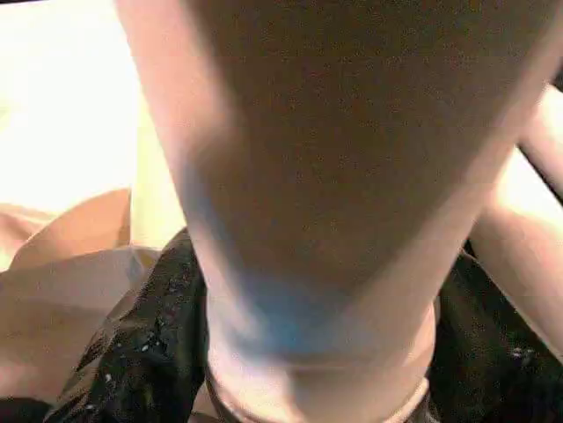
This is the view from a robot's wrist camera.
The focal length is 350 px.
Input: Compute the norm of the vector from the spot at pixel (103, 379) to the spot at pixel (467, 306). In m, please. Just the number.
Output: 0.069
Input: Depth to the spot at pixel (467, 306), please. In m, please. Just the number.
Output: 0.070
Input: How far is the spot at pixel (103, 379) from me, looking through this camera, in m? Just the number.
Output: 0.057
